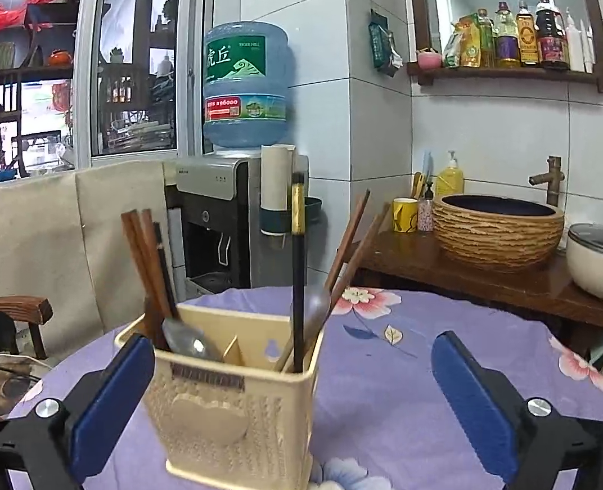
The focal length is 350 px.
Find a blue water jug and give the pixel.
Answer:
(246, 88)

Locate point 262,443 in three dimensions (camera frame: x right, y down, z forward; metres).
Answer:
(-0.027, 0.143, 0.220)

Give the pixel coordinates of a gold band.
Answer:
[297,214]

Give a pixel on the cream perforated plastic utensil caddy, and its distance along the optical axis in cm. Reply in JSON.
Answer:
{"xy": [235, 411], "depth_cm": 21.0}

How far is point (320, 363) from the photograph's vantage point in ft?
1.475

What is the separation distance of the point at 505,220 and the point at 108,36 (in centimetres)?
128.4

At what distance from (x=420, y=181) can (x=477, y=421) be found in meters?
1.192

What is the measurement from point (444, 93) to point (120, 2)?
3.928ft

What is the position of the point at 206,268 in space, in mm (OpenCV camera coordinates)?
(-317, 78, 1131)

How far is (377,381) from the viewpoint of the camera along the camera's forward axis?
0.406 meters

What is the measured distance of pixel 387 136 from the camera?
108.9 centimetres

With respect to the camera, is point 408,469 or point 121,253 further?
point 121,253

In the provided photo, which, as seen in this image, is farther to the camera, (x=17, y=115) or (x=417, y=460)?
(x=17, y=115)

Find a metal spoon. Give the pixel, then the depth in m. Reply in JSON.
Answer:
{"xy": [194, 341], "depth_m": 0.232}

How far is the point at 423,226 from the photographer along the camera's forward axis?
112.1 centimetres

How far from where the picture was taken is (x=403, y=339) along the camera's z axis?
0.499 metres

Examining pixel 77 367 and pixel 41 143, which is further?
pixel 41 143

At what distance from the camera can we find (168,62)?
41.71 inches

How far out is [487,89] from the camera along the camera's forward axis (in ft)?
3.205

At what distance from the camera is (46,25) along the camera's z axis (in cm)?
76.6

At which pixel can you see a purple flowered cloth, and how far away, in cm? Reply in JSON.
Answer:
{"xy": [404, 377], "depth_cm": 41.1}

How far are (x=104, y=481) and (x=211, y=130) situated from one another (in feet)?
3.121
